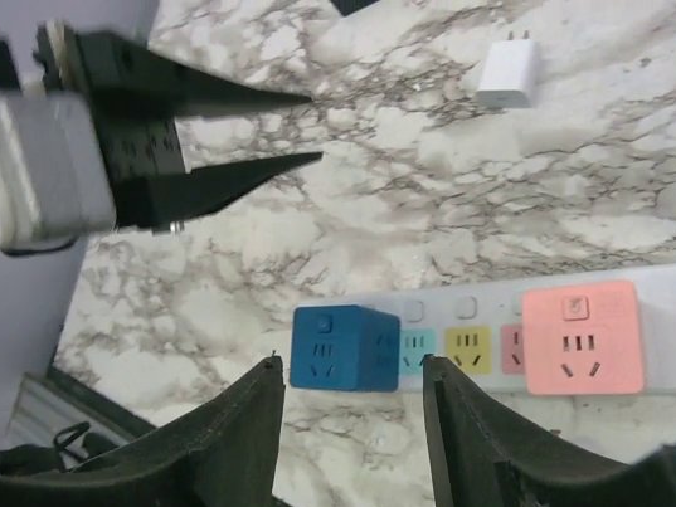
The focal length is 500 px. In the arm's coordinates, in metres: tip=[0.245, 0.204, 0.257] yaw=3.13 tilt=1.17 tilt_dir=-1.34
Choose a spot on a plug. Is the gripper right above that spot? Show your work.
Plug: pixel (506, 84)
Spot straight below the gripper: (537, 399)
Gap right in the image ≈ 0.005 m (measured parallel to the ground, though from here the point appears left of the landing spot)
Gap up in the image ≈ 0.241 m
Image right, in the arm's axes = (cos(yaw), sin(yaw)) = (cos(3.13), sin(3.13)) = (-1.000, 0.012)
Image up, in the arm's axes = (-sin(yaw), cos(yaw)) = (-0.012, -1.000)
Move = gap right × image right + gap up × image up = 0.005 × (-1.000, 0.012) + 0.241 × (-0.012, -1.000) = (-0.008, -0.241) m
Goal = tip + move = (0.245, 0.204) + (-0.008, -0.241) = (0.237, -0.037) m
Distance to move = √((-0.008)² + (-0.241)²) = 0.241 m
Lined up (within 0.02 m)? 0.241 ≥ 0.02, so no
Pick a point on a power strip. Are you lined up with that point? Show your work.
Power strip: pixel (467, 323)
Spot straight below the gripper: (537, 399)
Gap right in the image ≈ -0.039 m
Gap up in the image ≈ 0.055 m
Image right, in the arm's axes = (cos(yaw), sin(yaw)) = (cos(3.13), sin(3.13)) = (-1.000, 0.012)
Image up, in the arm's axes = (-sin(yaw), cos(yaw)) = (-0.012, -1.000)
Move = gap right × image right + gap up × image up = -0.039 × (-1.000, 0.012) + 0.055 × (-0.012, -1.000) = (0.038, -0.055) m
Goal = tip + move = (0.245, 0.204) + (0.038, -0.055) = (0.283, 0.149) m
Distance to move = √(0.038² + (-0.055)²) = 0.067 m
Lined up (within 0.02 m)? 0.067 ≥ 0.02, so no
